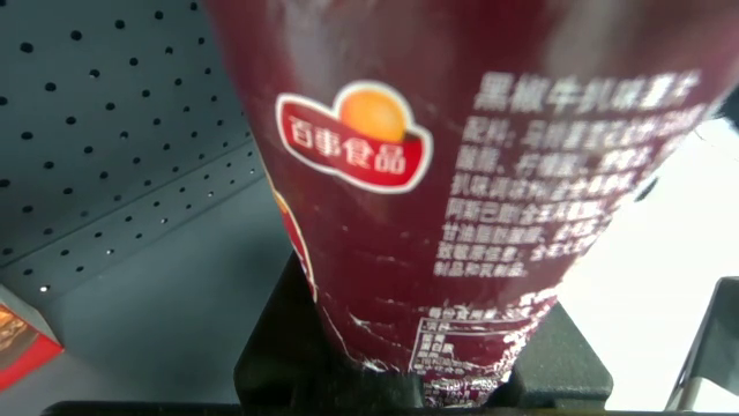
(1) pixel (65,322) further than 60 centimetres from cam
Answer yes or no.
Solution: no
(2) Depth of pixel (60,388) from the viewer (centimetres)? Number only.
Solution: 25.0
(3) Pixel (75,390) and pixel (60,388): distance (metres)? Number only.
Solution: 0.009
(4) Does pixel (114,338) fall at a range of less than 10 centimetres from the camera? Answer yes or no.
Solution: no
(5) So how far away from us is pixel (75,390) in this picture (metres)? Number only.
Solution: 0.251
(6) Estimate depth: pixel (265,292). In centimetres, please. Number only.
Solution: 32.4
